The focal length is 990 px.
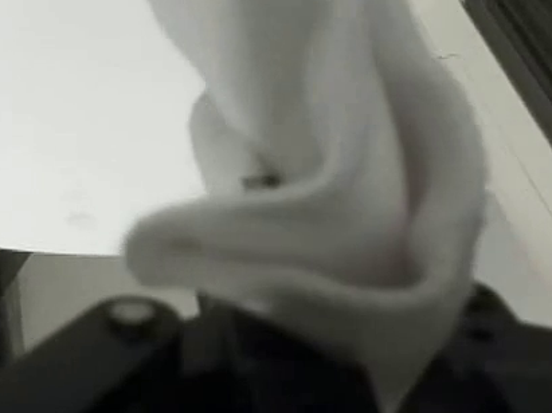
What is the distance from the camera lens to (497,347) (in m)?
0.12

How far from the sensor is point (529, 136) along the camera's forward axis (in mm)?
452

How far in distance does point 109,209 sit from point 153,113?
92 millimetres

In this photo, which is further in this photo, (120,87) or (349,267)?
(120,87)

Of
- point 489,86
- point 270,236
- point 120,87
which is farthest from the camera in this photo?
point 120,87

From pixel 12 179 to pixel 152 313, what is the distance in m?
0.51

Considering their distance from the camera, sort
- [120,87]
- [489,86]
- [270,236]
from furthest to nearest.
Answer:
[120,87], [489,86], [270,236]

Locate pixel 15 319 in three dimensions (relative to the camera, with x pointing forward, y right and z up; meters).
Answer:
(1.683, -0.451, -0.199)

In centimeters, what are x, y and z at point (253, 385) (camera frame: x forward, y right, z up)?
(10.7, -0.3, -1.9)

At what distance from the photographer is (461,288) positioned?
4.97 inches

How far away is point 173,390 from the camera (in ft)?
0.39

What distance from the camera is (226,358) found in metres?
0.12

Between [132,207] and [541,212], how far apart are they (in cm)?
29.9

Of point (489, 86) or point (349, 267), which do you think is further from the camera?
point (489, 86)

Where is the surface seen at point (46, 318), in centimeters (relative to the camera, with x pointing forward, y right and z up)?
(158.3, -37.3, -18.4)

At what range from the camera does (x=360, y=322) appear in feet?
0.40

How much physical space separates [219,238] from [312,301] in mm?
15

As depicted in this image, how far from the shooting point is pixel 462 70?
0.49 m

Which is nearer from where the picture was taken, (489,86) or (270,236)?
(270,236)

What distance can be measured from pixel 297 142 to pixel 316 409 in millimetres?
41

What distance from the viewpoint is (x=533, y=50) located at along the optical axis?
0.46 meters

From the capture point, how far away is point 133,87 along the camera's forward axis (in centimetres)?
57.0
